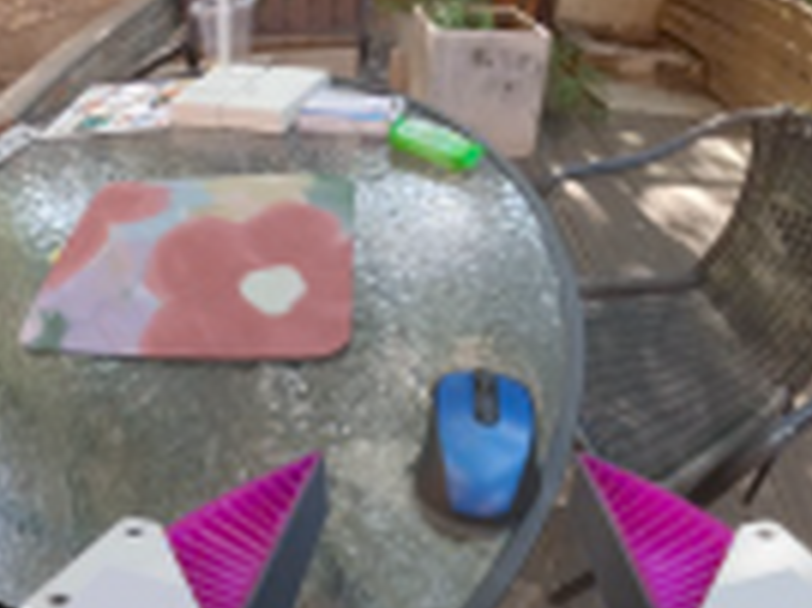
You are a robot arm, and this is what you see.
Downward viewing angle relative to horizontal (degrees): 45 degrees
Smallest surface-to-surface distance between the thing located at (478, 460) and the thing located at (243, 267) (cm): 7.6 cm
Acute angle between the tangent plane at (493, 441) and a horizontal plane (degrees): 7 degrees
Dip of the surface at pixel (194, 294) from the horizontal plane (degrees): 1 degree
